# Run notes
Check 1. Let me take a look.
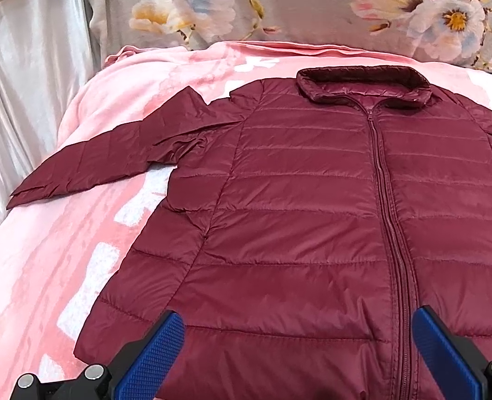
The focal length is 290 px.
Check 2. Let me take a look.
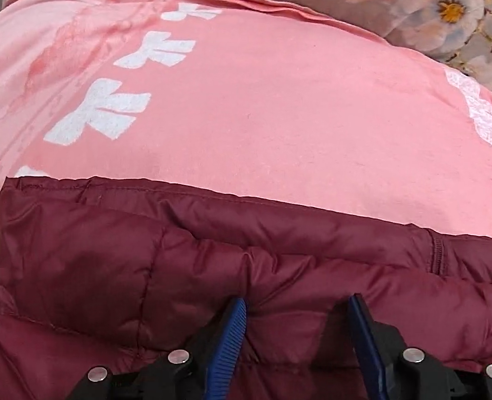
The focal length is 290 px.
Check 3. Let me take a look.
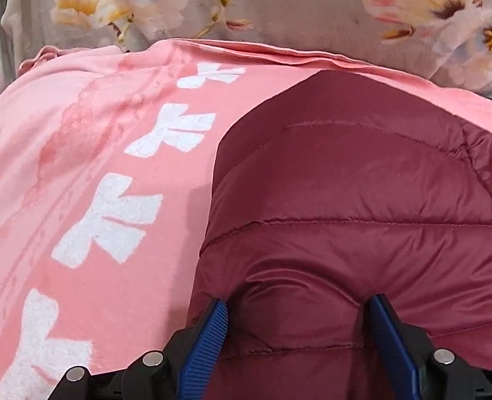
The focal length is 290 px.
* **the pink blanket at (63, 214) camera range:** 0.26 m
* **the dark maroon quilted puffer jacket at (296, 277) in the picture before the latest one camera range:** 0.12 m
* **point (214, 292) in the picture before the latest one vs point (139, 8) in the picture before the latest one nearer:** point (214, 292) in the picture before the latest one
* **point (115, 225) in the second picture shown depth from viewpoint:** 0.12 m
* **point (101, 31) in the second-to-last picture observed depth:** 0.34 m
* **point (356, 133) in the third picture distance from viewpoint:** 0.14 m
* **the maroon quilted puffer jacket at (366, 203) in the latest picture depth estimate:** 0.12 m
